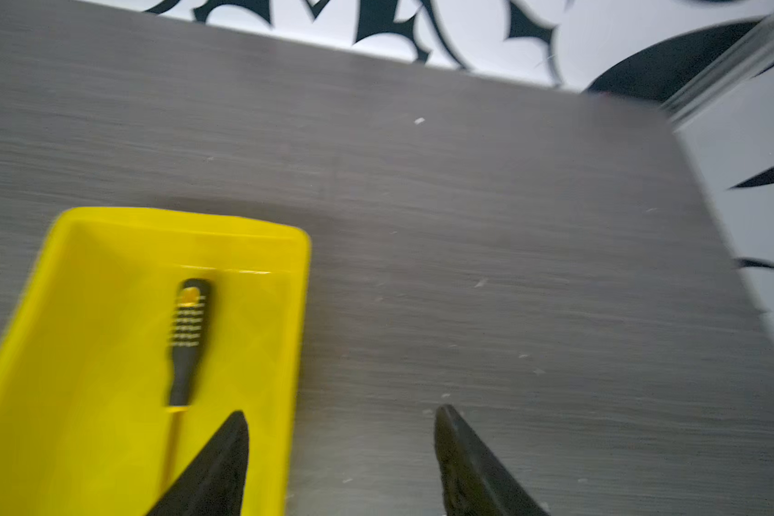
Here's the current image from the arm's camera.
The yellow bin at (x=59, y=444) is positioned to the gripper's left.
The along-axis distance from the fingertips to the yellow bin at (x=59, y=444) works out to 7.0 cm.
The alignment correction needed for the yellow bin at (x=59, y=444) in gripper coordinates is 20.0 cm to the left and 12.7 cm down.
